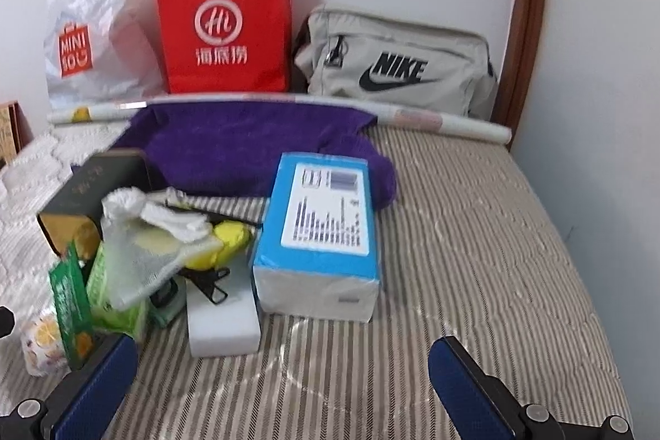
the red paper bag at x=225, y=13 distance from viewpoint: 0.488 m
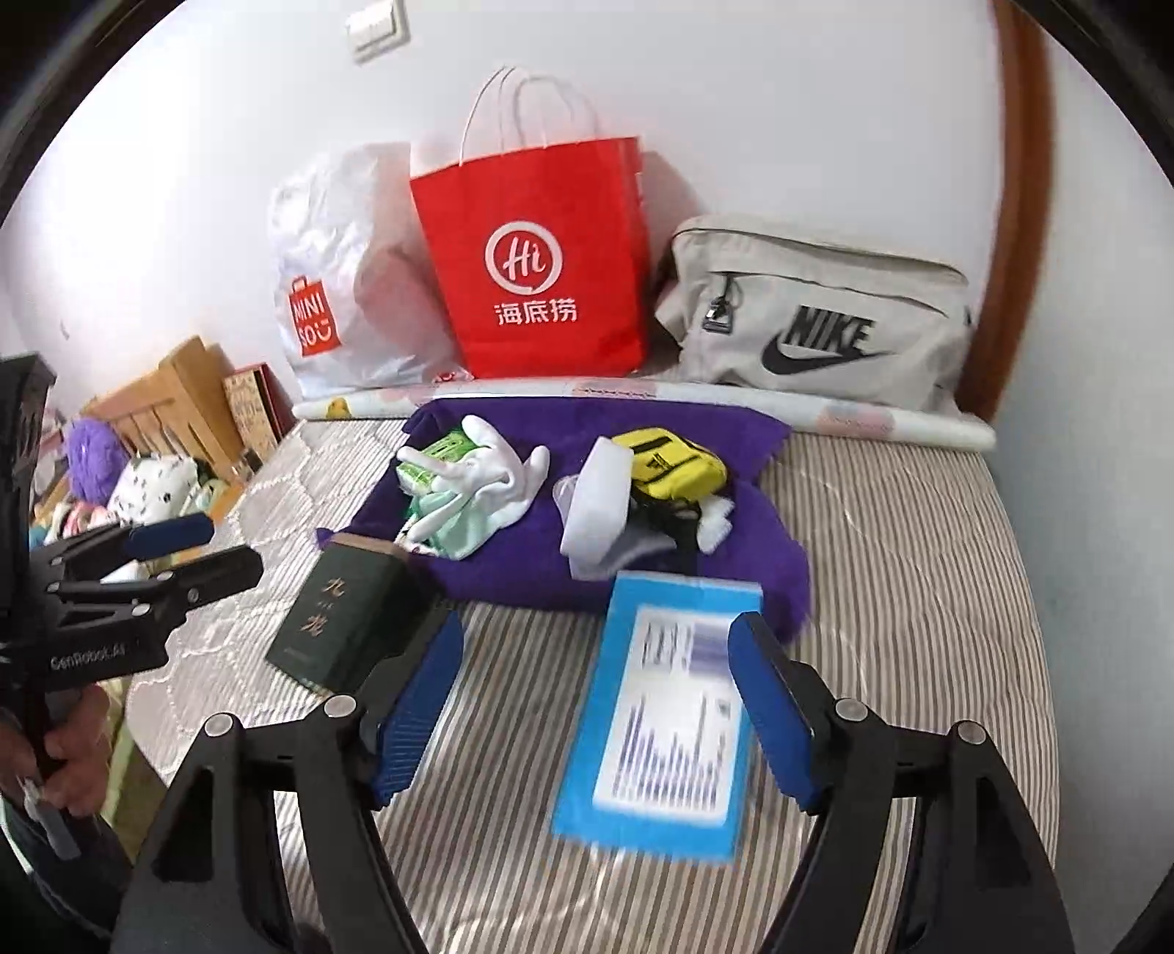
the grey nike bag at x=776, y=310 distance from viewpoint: 0.385 m
